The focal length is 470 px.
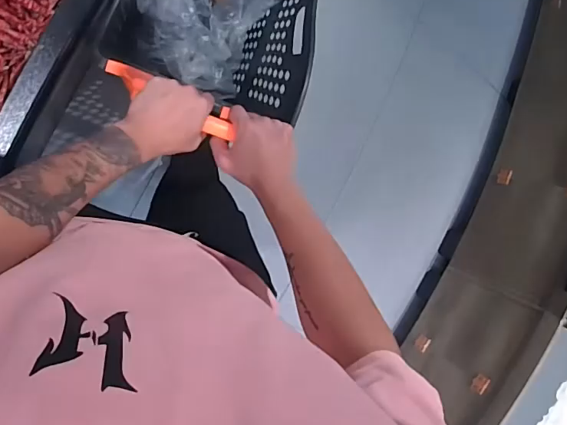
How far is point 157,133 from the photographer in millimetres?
508

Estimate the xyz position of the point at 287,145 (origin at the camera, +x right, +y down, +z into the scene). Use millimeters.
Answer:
(6, -83, 582)

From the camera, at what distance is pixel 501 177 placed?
1.782 m

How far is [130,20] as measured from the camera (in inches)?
42.15

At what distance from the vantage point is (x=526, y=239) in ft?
5.314

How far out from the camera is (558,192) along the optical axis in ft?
4.982

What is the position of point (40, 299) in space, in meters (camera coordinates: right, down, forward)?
(-0.141, 0.058, 0.254)

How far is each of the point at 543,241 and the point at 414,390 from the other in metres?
1.400

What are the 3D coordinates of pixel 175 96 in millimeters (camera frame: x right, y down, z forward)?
(-125, -134, 522)

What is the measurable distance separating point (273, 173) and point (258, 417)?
0.363 metres

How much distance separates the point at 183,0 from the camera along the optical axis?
104.0 centimetres

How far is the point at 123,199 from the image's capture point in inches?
54.98

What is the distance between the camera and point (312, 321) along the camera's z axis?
1.599 ft

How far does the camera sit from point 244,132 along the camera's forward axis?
1.845ft
